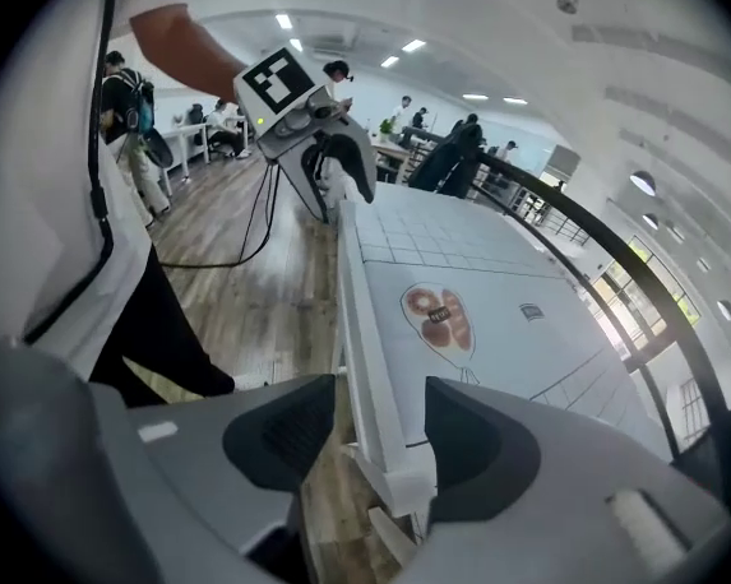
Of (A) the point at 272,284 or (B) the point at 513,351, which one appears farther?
(A) the point at 272,284

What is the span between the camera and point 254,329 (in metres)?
1.010

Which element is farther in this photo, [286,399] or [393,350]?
[393,350]

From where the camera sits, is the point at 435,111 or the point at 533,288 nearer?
the point at 533,288

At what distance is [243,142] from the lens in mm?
3110

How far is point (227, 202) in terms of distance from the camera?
1849 millimetres

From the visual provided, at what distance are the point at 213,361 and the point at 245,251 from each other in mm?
880

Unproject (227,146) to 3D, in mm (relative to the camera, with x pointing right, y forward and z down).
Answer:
(-2931, 2957, -2979)

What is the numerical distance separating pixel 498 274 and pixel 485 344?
0.847 ft

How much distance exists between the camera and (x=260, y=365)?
894 mm

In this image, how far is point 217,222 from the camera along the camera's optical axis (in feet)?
5.155

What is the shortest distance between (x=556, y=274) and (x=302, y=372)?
4.021ft

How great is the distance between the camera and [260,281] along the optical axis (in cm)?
123.7

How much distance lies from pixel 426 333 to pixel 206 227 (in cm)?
210.3

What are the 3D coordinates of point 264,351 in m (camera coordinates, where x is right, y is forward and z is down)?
(-0.533, 0.946, 0.313)

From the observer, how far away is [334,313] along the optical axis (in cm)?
119.6

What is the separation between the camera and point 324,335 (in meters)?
1.080
